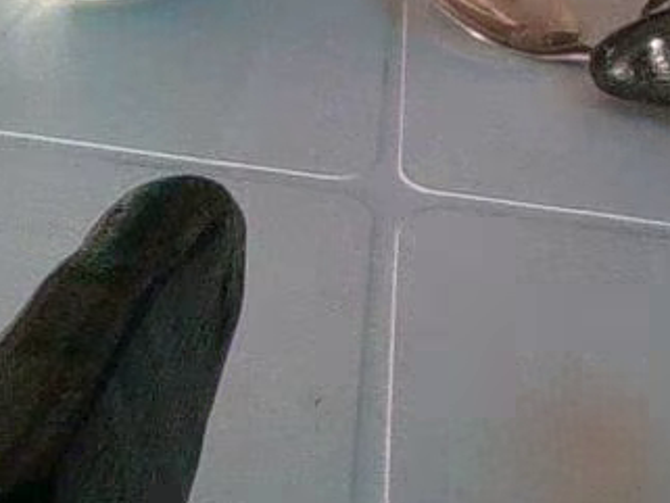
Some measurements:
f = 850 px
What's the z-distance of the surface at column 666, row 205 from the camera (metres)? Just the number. 0.176
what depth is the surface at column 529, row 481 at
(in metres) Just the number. 0.131
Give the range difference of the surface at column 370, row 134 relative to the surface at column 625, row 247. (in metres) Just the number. 0.032
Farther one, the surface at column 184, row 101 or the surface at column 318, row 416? surface at column 184, row 101
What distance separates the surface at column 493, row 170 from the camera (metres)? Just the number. 0.188
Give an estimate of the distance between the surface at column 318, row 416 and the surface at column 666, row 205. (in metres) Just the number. 0.089
